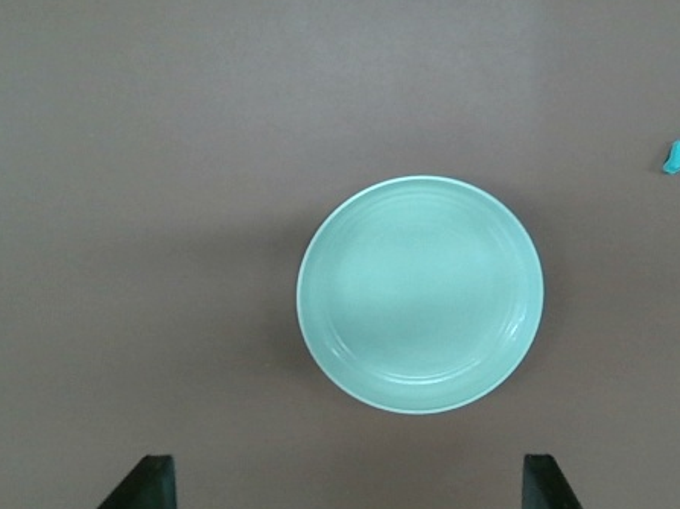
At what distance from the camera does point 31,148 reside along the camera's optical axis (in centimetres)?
47.8

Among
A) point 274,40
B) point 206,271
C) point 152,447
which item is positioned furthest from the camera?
point 152,447

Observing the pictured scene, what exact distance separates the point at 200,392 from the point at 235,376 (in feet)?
0.110

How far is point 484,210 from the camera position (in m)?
0.459

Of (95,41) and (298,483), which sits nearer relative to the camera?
(95,41)

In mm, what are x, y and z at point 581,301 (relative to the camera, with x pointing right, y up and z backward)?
(207, -40, -488)

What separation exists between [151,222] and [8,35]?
17.3 cm

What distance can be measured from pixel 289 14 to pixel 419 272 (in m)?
0.226

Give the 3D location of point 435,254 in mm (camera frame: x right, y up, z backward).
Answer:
(79, 0, -479)

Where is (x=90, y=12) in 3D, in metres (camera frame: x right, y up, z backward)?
(-0.187, 0.183, -0.455)

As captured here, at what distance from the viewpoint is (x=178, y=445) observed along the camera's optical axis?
52.6 centimetres

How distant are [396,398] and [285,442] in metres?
0.110

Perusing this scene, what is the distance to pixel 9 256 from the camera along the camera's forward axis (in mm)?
496

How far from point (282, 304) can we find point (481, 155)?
8.04 inches

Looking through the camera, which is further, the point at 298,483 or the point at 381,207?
the point at 298,483

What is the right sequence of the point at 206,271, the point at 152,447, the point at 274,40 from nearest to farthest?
the point at 274,40 < the point at 206,271 < the point at 152,447

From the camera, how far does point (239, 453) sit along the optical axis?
1.724 feet

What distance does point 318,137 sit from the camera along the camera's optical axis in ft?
1.537

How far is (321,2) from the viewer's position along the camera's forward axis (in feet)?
1.469

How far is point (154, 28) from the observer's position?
456 millimetres

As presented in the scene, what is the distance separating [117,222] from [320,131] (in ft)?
0.586

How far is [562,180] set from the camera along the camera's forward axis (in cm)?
46.8

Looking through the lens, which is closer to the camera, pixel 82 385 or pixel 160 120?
pixel 160 120
